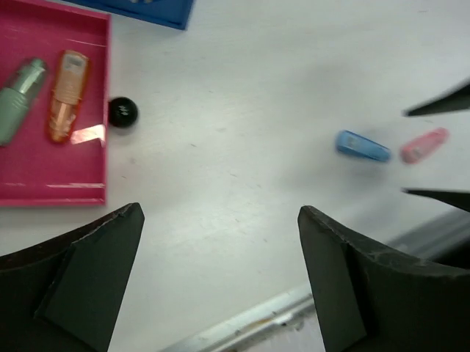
Query: Suppose the image is mirrored so that its top and bottom trade places. Is the orange tube located at (68, 94) then on the left or right side?
Result: left
Query: Placing a thin print of this photo face up on a lightbox and looking down, which side would the pink tray located at (44, 165) appear on: right or left?
Result: left
Query: If the image were rotated a full 360 degrees, which side would the pink tray located at (44, 165) be on, right or left?
Result: left
